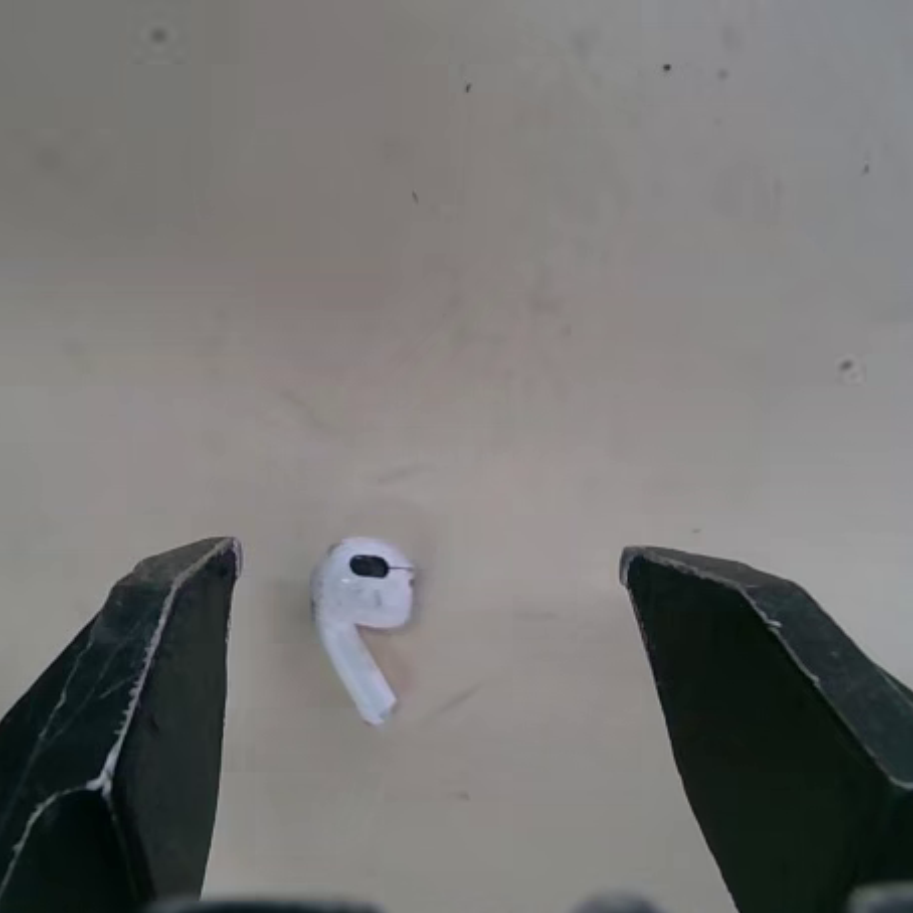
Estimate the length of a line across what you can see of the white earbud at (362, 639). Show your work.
Physical size ≈ 3.0 cm
Edge pixels: (362, 537), (362, 716)
Size in the image = 716 - 537 = 179 px
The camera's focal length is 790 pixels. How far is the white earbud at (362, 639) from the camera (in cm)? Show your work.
Depth = focal length * physical size / size in the image = 790 * 3.0 / 179 = 13.2 cm
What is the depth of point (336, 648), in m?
0.132
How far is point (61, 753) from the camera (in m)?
0.062
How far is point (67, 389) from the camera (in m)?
0.133
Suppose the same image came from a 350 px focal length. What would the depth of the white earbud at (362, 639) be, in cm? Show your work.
Depth = focal length * physical size / size in the image = 350 * 3.0 / 179 = 5.9 cm
